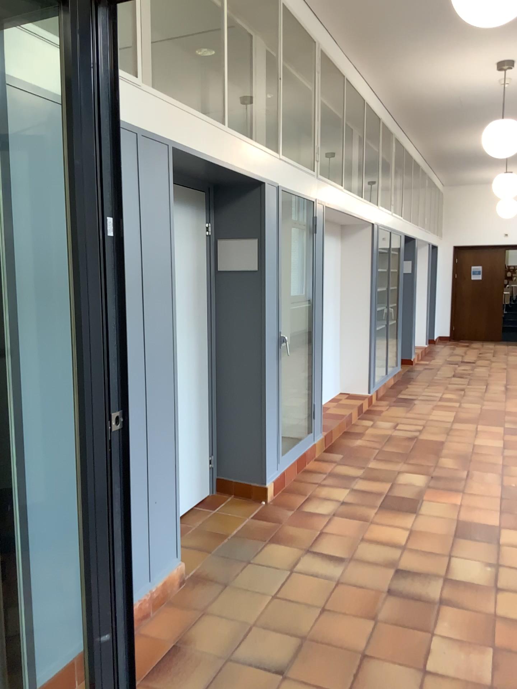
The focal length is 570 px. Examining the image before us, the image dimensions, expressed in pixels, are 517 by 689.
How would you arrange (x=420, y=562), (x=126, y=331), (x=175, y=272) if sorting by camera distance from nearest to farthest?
(x=126, y=331) < (x=420, y=562) < (x=175, y=272)

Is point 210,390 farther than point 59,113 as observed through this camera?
Yes

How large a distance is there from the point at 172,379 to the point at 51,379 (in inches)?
27.5

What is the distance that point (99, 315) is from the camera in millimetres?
1505

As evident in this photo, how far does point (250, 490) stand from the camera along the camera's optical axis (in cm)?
402

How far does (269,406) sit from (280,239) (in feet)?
4.22

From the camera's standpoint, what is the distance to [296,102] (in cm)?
438

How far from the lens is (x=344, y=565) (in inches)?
120

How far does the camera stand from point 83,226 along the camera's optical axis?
1.51 meters

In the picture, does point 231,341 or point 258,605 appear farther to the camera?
point 231,341

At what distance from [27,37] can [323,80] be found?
335cm

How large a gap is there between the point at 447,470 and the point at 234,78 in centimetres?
326

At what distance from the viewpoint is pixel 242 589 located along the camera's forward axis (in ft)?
9.27

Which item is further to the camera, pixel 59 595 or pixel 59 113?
pixel 59 595

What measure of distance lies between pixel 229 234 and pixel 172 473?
5.84 ft

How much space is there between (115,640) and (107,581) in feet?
0.79

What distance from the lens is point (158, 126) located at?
8.32ft

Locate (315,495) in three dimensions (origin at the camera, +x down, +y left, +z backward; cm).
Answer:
(111, -41, -402)

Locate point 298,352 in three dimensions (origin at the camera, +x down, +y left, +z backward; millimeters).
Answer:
(133, -352, -4855)

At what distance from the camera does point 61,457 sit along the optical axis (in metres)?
2.08

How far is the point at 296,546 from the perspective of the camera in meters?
3.27

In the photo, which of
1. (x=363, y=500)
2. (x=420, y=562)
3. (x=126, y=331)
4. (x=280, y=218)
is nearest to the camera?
(x=126, y=331)

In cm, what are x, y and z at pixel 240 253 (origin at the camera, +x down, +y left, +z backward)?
(-57, 12, -387)
